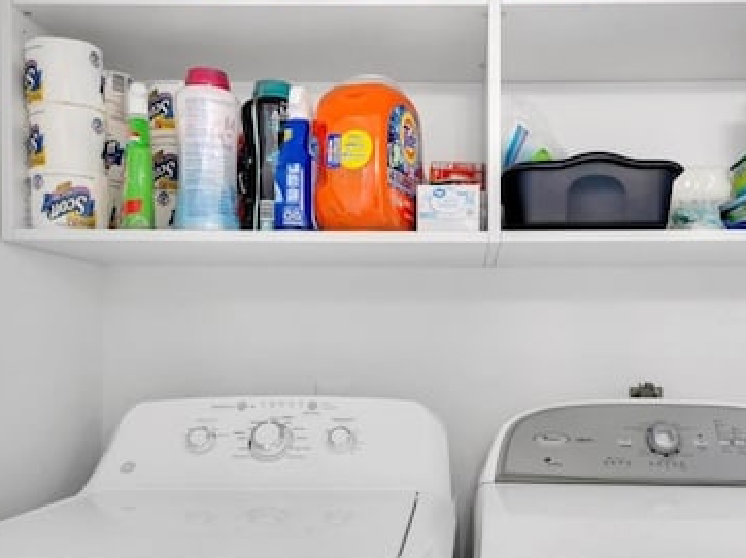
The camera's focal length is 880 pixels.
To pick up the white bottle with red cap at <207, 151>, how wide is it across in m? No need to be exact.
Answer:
0.1 m
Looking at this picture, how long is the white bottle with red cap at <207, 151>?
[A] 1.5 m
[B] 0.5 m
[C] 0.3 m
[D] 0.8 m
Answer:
[C]
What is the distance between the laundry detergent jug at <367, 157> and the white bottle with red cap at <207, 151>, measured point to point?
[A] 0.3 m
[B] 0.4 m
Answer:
[A]
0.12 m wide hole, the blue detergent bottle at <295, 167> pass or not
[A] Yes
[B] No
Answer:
[A]
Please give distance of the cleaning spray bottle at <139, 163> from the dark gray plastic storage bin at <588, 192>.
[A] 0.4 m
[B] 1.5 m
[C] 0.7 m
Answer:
[C]
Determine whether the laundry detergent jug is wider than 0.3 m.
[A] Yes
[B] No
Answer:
[B]
